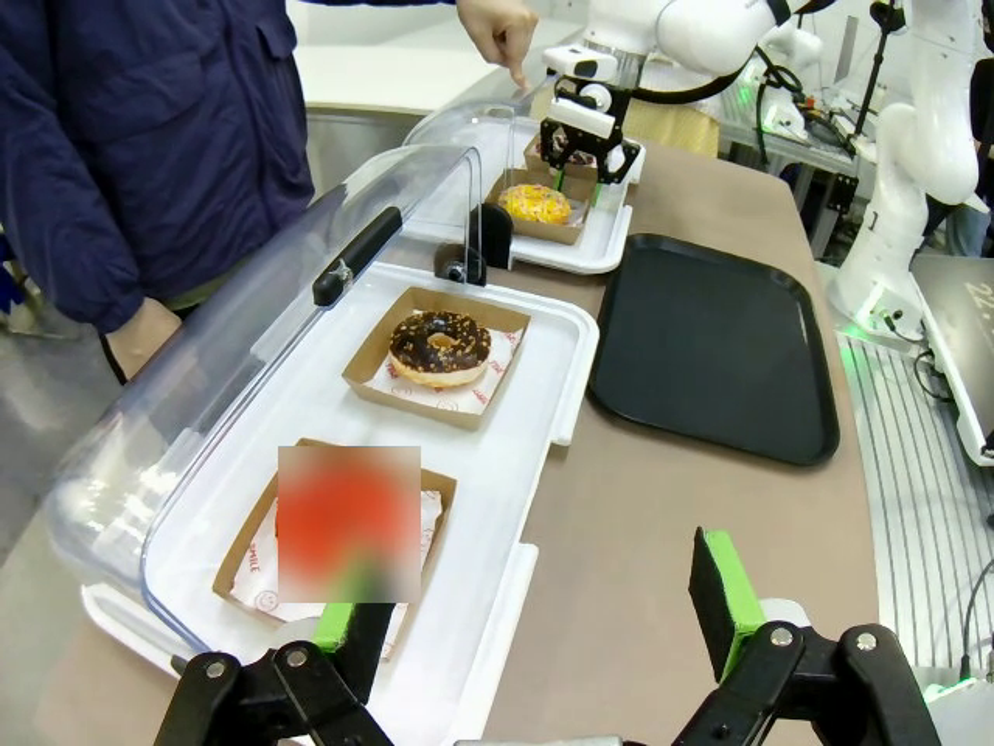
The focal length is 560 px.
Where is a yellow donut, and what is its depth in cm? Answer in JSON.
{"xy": [533, 202], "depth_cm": 70.4}
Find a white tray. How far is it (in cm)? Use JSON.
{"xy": [494, 462], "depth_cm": 45.5}
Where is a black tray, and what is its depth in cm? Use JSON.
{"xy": [709, 353], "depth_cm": 57.3}
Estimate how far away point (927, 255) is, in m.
0.844
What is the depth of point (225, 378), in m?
0.254
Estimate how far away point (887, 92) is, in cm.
195.3
